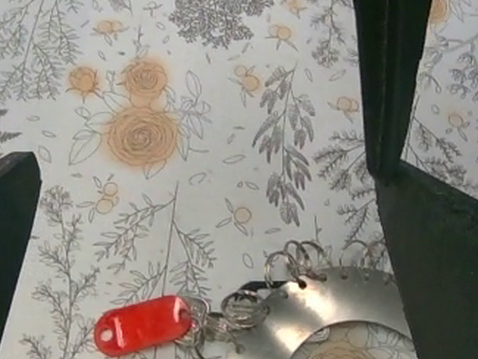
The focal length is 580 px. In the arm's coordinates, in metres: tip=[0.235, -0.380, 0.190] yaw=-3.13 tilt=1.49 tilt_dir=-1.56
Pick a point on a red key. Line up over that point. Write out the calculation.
Red key: pixel (141, 325)
Going straight down, the gripper lands at: (200, 329)
Gap right in the image ≈ -0.029 m
Gap up in the image ≈ -0.001 m
Image right, in the arm's axes = (cos(yaw), sin(yaw)) = (cos(-3.13), sin(-3.13)) = (-1.000, -0.012)
Image up, in the arm's axes = (-sin(yaw), cos(yaw)) = (0.012, -1.000)
Move = gap right × image right + gap up × image up = -0.029 × (-1.000, -0.012) + (-0.001) × (0.012, -1.000) = (0.029, 0.001) m
Target = tip + move = (0.235, -0.380) + (0.029, 0.001) = (0.264, -0.379) m
Distance to move = √(0.029² + 0.001²) = 0.029 m
Lined up before the move (within 0.02 m)? 0.029 ≥ 0.02, so no
